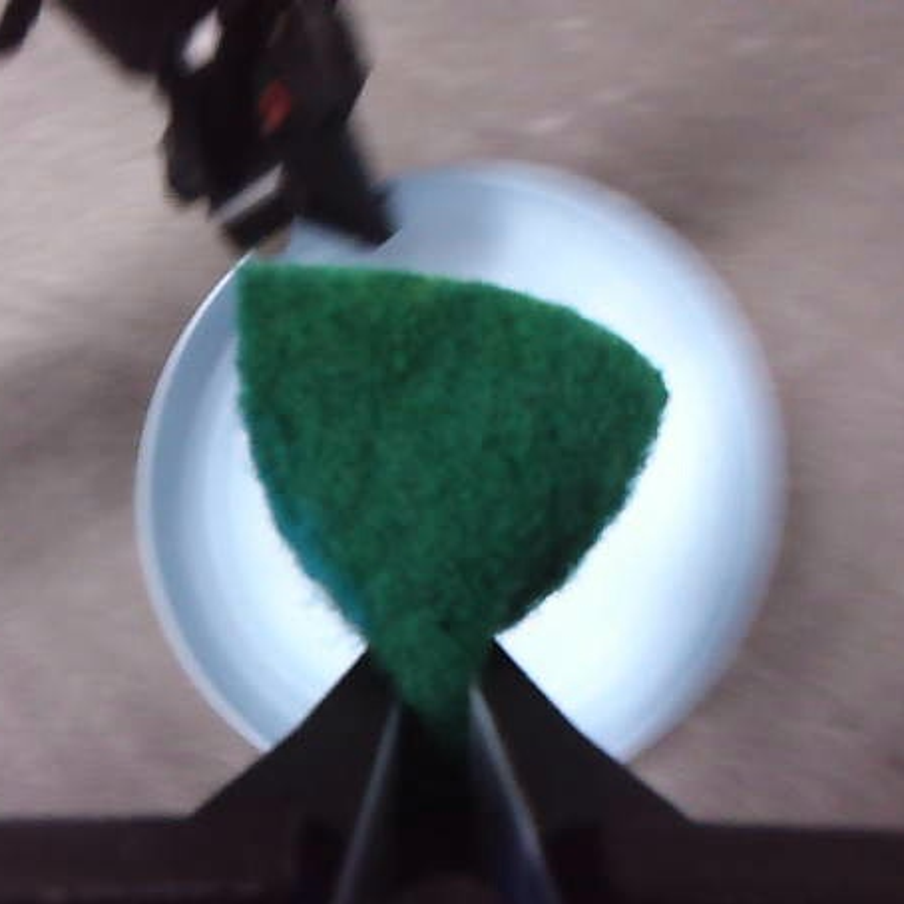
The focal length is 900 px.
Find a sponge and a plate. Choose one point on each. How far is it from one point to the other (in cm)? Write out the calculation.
Sponge: at (451, 433), depth ≈ 11.6 cm
Plate: at (628, 646), depth ≈ 34.4 cm
Offset across the image ≈ 10.1 cm
Depth offset = 34.4 - 11.6 = 22.8 cm
Total distance = sqrt(offset across the image^2 + depth offset^2) = sqrt(10.1^2 + 22.8^2) = 24.9 cm
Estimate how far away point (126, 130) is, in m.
0.522
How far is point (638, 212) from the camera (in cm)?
46.2
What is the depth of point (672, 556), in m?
0.358
